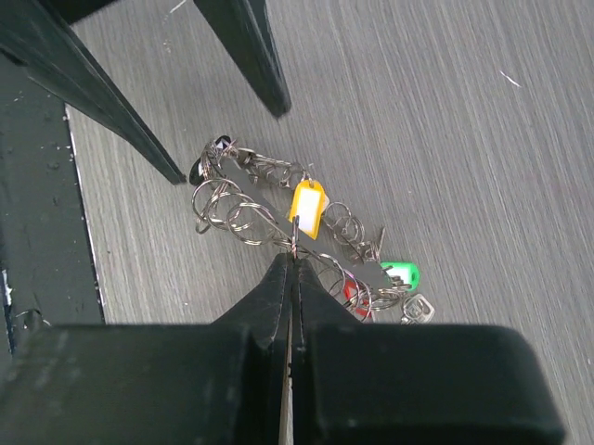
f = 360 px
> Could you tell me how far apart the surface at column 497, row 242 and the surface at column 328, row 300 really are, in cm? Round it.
26
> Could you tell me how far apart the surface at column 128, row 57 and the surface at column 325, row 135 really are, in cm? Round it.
17
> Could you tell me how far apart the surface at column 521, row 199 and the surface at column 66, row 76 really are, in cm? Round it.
33
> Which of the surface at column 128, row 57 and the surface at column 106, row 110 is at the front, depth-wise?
surface at column 106, row 110
